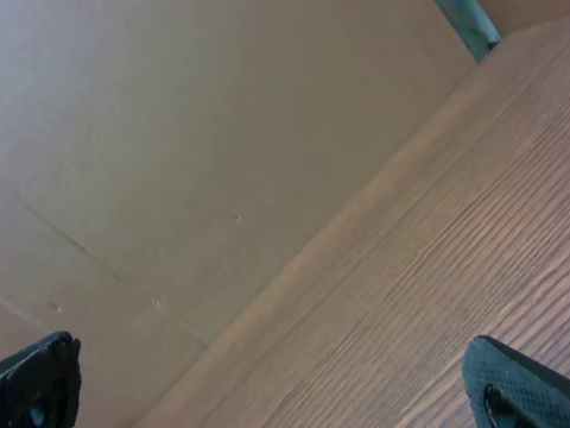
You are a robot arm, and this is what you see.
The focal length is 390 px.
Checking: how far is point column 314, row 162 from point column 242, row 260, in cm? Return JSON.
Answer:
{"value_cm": 20}
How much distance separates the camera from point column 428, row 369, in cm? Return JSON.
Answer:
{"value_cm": 30}
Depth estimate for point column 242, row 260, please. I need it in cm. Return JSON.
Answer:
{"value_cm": 63}
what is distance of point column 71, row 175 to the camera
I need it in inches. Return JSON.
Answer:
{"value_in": 22}
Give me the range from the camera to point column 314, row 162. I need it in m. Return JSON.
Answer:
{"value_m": 0.62}
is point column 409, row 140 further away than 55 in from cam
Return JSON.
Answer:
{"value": false}
